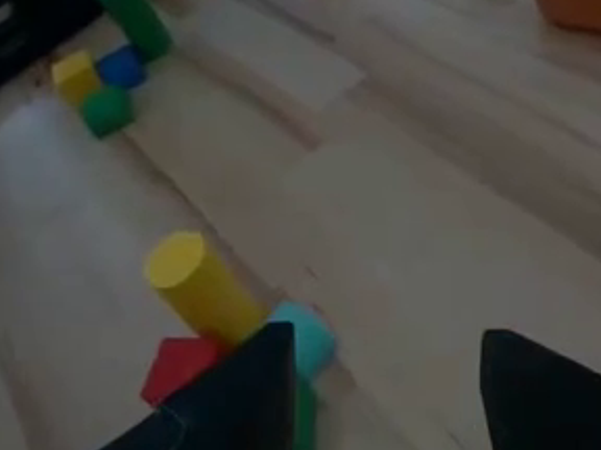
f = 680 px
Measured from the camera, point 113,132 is 49.6 cm away.
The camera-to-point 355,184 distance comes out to 36.7 cm.
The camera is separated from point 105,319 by 37.3 cm.
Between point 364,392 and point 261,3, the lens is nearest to point 364,392.
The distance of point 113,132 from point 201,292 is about 24.7 cm.
